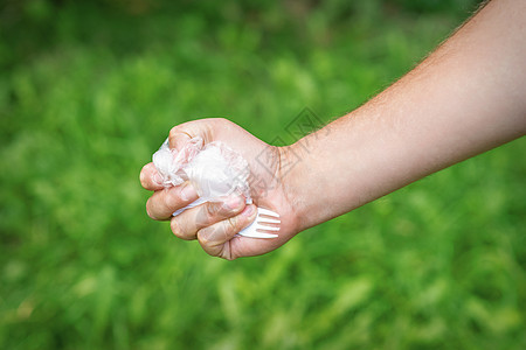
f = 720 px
object length the crumpled plastic at (203, 169) ... 0.07 m
the white plastic fork at (254, 225) width across ... 0.02 m
